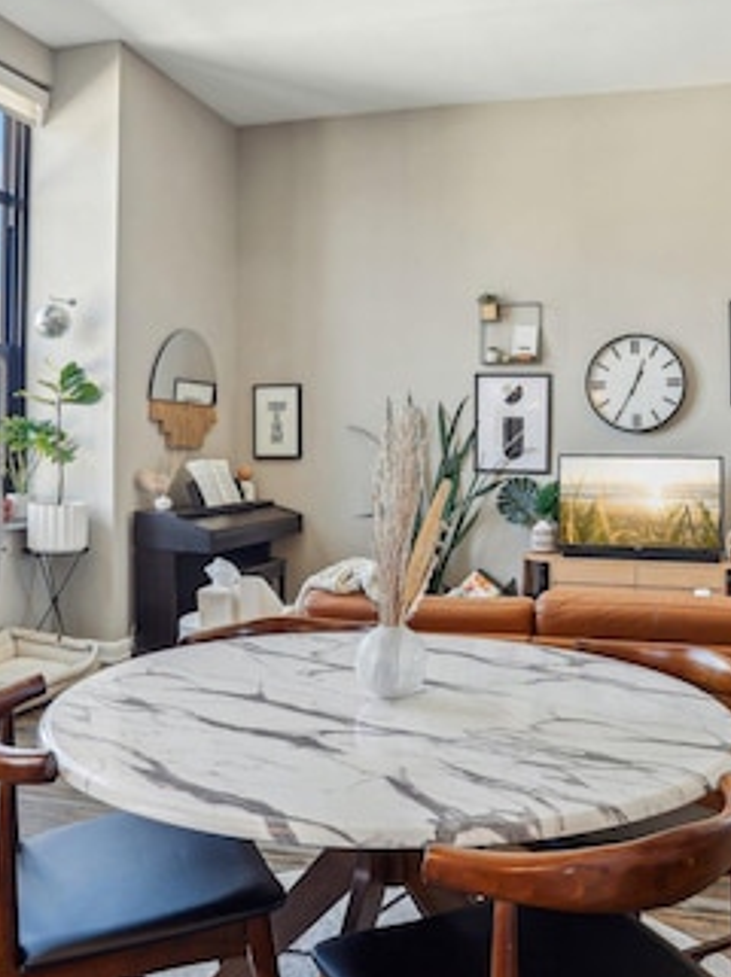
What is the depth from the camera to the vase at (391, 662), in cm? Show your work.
Edge pixels: (391, 625), (391, 700)
Actual size parallel to the image plane ≈ 12.9 cm
Apparent size = 700 − 625 = 75 px
Focal length ≈ 890 px
Depth = focal length × actual size ÷ apparent size = 890 × 12.9 ÷ 75 = 153.1 cm
